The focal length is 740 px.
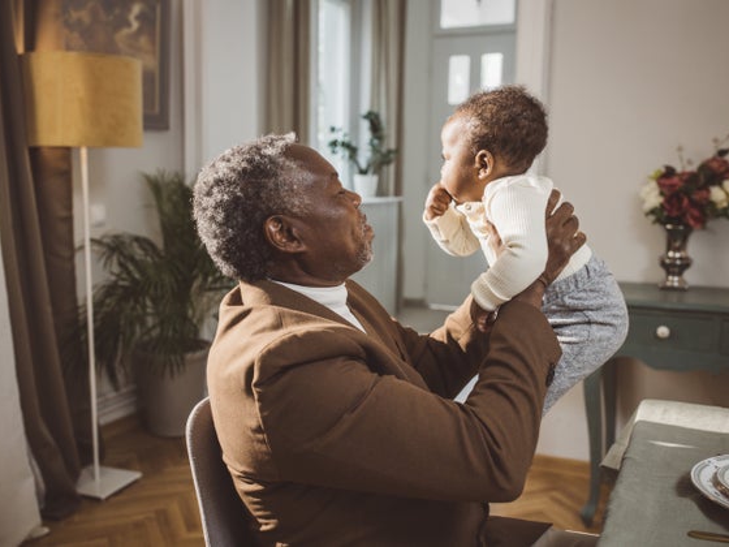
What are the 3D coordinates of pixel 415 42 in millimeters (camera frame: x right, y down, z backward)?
(399, -1796, -5788)

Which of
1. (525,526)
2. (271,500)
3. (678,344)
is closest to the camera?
(271,500)

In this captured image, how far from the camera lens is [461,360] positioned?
1434 mm

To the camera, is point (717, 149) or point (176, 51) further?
point (176, 51)

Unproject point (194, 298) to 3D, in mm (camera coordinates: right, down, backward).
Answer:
(-811, 121, -3547)

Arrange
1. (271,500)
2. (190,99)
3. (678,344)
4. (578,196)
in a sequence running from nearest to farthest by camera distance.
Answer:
(271,500) < (678,344) < (578,196) < (190,99)

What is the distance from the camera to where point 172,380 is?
3500 mm

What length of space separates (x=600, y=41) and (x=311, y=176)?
2323 mm

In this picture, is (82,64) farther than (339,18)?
No

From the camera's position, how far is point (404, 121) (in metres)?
5.83

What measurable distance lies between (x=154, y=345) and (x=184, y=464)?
0.57 metres

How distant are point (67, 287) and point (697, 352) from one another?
2414 millimetres

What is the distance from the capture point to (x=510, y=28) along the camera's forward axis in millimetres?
5426

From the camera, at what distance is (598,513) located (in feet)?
9.56

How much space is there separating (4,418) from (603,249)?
7.78ft

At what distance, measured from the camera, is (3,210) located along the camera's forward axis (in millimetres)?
2566

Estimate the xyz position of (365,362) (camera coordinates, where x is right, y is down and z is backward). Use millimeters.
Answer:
(1, 123, -1030)

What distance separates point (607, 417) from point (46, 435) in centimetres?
218

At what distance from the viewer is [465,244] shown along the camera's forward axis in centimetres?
175

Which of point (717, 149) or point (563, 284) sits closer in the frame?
point (563, 284)

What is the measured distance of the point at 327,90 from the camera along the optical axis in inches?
215

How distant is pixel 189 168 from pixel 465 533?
305cm

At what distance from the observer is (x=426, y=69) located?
5777 millimetres
